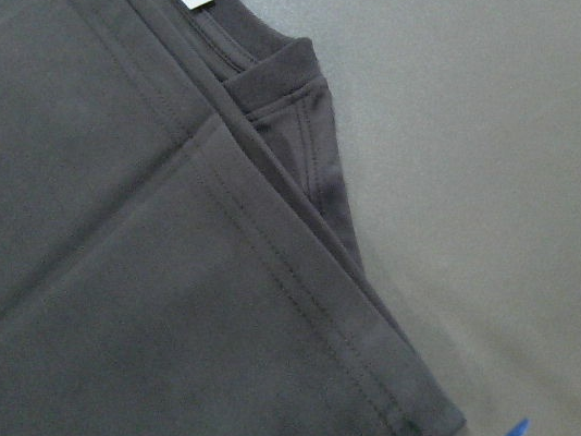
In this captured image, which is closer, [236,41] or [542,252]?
[542,252]

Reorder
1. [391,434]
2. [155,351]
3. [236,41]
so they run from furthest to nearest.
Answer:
[236,41]
[155,351]
[391,434]

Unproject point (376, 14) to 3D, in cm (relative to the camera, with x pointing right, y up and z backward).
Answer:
(3.6, 8.5, -20.7)

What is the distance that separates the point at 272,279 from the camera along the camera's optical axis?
0.605ft

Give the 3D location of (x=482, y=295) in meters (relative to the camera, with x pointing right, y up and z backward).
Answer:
(0.067, -0.027, -0.175)

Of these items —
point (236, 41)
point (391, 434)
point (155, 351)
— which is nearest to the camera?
point (391, 434)

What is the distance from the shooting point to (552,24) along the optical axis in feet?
0.638

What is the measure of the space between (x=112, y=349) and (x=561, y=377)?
0.513 feet

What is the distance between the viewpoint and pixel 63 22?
0.227m

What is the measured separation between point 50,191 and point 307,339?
12.0 centimetres

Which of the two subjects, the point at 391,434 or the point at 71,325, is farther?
the point at 71,325

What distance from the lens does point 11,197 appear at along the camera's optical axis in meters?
0.210

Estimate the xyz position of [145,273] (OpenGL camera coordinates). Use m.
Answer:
(-0.055, -0.021, -0.193)

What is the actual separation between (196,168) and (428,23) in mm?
112

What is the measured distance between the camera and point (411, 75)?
199mm

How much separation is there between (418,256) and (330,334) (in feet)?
0.138

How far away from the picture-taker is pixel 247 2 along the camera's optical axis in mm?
219

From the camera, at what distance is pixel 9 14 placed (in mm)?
233

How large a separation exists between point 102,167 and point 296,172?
0.260 feet

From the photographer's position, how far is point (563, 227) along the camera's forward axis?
17.6cm

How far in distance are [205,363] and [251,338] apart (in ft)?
0.062

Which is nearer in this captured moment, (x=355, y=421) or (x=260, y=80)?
(x=355, y=421)

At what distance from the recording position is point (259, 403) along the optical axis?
0.175 metres
